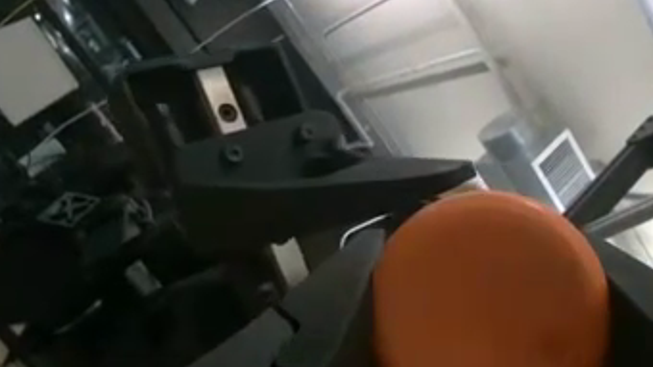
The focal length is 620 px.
Estimate how far pixel column 473, row 6 lies from pixel column 630, row 208 in the physical scene. Measure in cm.
=> Roughly 244.9 cm.
Could you estimate how far pixel column 402, row 235 is from the camera, in cm?
=> Roughly 8.4 cm.
quick q: pixel column 354, row 183 under 10 cm from the cam? (yes/no)
=> No.
If I'm looking through this camera, how far away is pixel column 473, row 6, in cm?
=> Roughly 294.1 cm.
What's the camera depth reading for pixel column 392, row 183, in cm?
=> Roughly 14.1 cm.
How far back from the lens is pixel column 494, row 12, in cm?
=> Roughly 282.8 cm.
